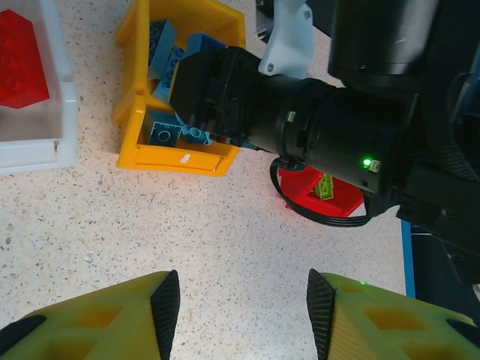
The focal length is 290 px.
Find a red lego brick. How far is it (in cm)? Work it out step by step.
Pixel: (24, 88)
Endpoints: (24, 18), (24, 106)
Span in the image = 106 − 18 = 88 px
Actual span ≈ 6.6 cm
Distance = focal length × actual span / span in the image = 290 × 6.6 / 88 = 21.8 cm
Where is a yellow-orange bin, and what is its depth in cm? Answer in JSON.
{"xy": [192, 16], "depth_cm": 31.3}
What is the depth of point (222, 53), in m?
0.210
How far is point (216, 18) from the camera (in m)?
0.317
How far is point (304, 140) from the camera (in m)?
0.183
